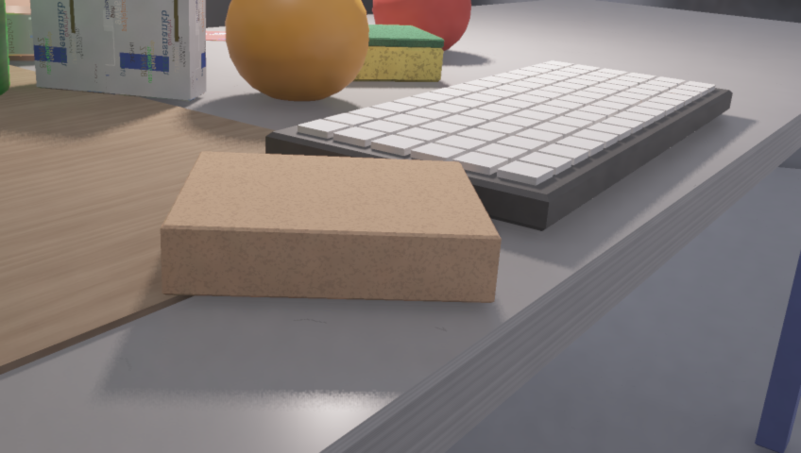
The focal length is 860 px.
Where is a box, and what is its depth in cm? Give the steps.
Pixel: (329, 230)
Edges: (163, 222), (496, 230)
Apparent size = sqrt((496 - 163)^2 + (230 - 222)^2) = 333 px
Physical size ≈ 9.2 cm
Depth = focal length * physical size / apparent size = 860 * 9.2 / 333 = 23.8 cm
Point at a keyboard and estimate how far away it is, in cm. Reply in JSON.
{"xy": [524, 133], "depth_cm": 37.9}
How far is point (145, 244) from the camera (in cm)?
27.3
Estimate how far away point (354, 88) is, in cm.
55.5
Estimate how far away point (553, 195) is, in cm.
30.7
